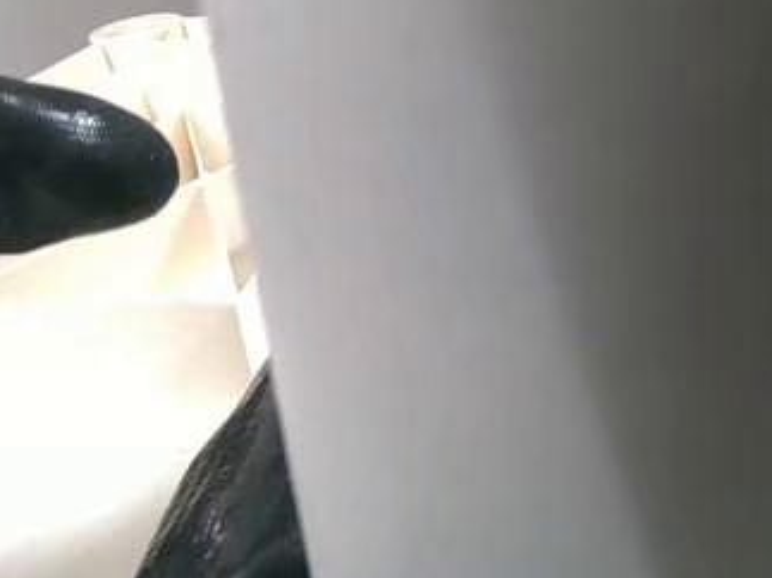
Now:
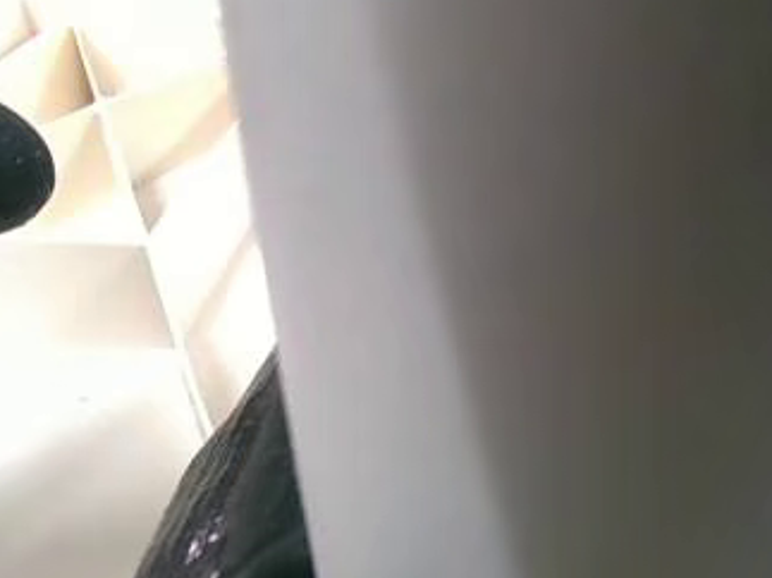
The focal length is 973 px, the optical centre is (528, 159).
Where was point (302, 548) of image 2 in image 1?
on the gripper
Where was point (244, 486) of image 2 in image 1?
on the gripper
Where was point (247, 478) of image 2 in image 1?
on the gripper
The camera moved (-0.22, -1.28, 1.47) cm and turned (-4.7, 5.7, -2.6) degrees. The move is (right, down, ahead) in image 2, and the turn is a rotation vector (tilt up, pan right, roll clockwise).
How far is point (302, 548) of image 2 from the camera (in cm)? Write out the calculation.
Same point in image 1: it moves with the camera, so can't triangulate
Estimated depth ≈ 6.3 cm
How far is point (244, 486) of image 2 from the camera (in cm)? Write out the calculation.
Same point in image 1: it moves with the camera, so can't triangulate
Estimated depth ≈ 6.5 cm
